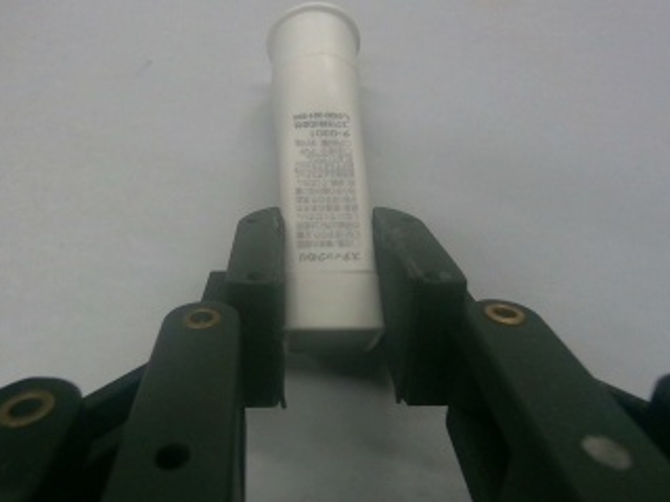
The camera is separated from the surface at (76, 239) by 11.2 cm.
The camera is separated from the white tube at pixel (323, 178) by 8.9 cm.
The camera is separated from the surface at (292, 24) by 10.6 cm.
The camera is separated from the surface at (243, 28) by 15.3 cm.
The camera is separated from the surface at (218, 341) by 6.3 cm.
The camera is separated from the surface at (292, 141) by 9.2 cm.
